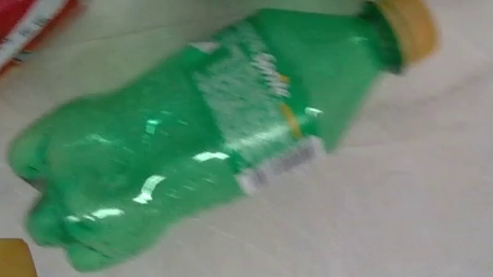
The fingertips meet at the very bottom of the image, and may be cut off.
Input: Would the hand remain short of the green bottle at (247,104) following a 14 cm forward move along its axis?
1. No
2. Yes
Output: 1
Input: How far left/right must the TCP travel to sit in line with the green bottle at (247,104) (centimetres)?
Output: Left: 0.9 cm.
